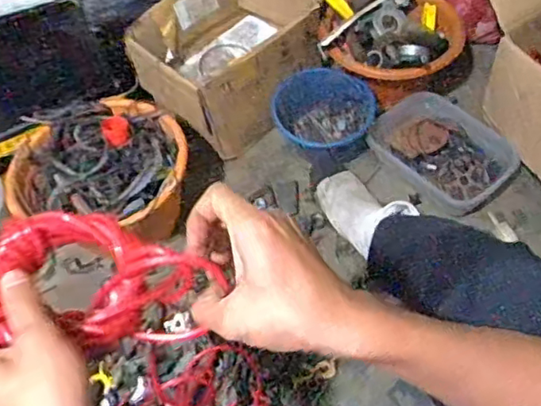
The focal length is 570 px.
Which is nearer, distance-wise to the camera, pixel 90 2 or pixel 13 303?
pixel 13 303

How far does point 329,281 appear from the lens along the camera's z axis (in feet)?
1.21

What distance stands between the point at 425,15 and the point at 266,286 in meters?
0.84

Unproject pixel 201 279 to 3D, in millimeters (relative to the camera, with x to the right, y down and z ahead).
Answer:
(-43, 51, 411)

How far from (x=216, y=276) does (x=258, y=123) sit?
2.128ft

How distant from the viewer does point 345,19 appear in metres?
1.04

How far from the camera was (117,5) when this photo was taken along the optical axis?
3.336ft

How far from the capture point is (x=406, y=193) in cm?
98.3

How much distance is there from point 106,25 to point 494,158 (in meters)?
0.70

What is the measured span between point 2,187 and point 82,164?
122 millimetres

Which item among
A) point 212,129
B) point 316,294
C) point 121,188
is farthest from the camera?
point 212,129

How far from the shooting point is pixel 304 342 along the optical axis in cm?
35.6

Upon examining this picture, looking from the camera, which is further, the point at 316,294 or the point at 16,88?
the point at 16,88

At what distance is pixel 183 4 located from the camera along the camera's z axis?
1.07 meters

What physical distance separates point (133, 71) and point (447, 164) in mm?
571

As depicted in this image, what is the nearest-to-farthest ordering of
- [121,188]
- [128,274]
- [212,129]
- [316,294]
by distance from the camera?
[316,294], [128,274], [121,188], [212,129]

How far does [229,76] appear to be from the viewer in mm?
941

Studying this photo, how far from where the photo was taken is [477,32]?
1.16 m

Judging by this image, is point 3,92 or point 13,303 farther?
point 3,92

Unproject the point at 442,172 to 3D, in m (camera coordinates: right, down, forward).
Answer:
(0.310, -0.056, 0.991)

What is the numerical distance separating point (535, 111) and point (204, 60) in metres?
0.62

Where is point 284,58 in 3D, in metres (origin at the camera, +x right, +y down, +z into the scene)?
(0.030, -0.261, 1.030)

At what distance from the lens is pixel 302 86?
1.08 m
